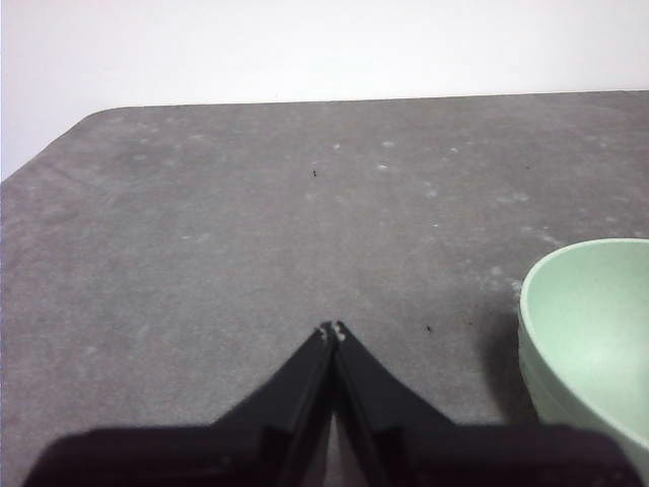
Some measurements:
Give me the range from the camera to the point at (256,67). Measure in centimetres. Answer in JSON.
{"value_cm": 73.5}
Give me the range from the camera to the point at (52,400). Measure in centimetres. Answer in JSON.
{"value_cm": 26.3}
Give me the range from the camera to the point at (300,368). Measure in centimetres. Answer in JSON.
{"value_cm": 10.0}
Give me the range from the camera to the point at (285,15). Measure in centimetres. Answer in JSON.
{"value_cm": 69.8}
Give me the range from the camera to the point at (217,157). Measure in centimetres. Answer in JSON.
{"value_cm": 56.8}
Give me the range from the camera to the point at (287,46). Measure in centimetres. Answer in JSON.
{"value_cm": 72.1}
